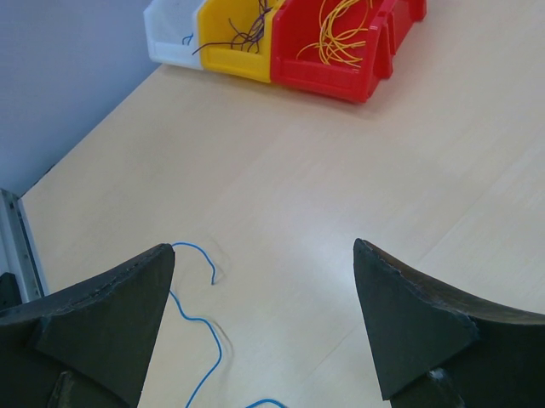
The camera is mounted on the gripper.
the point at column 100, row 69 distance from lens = 53.7 centimeters
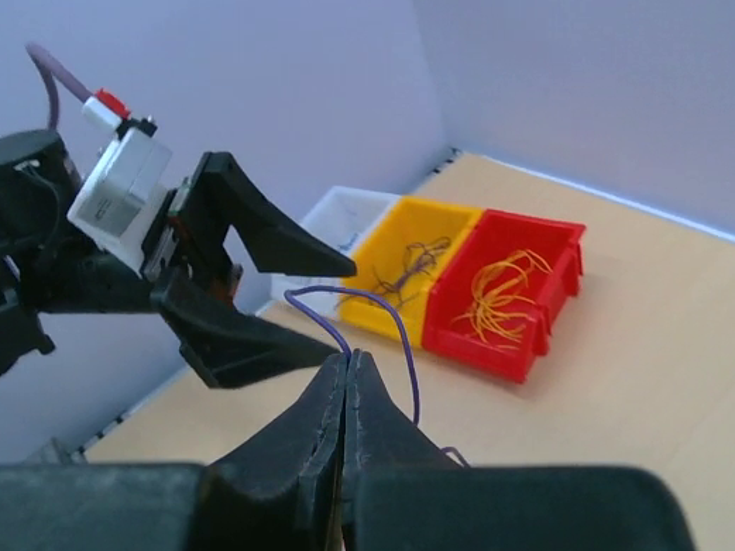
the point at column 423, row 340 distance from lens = 61.2 centimeters
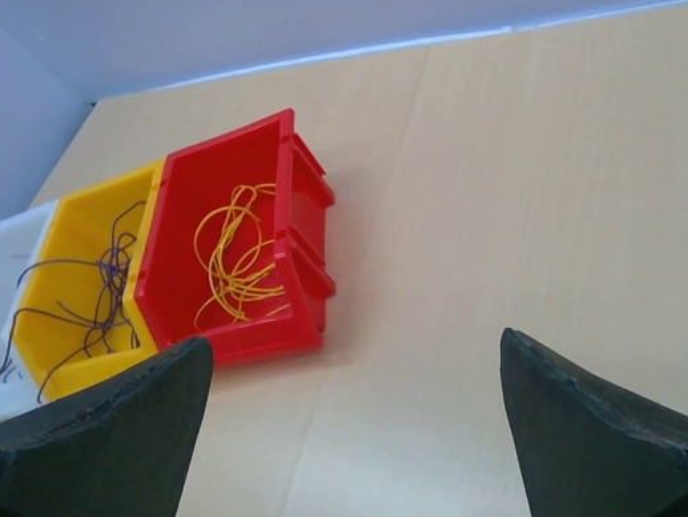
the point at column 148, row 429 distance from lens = 10.8 centimeters
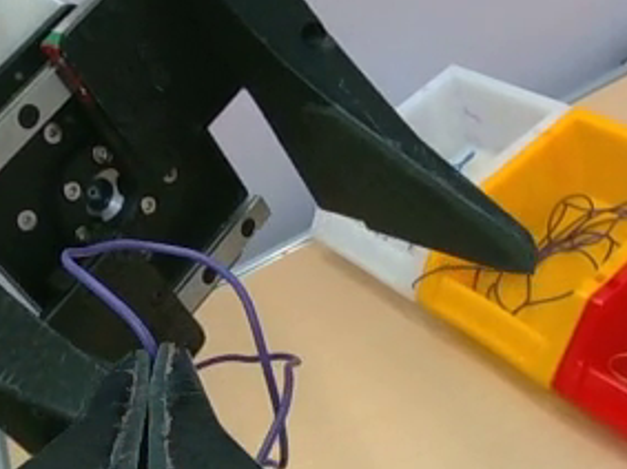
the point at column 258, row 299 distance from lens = 73.9 centimeters
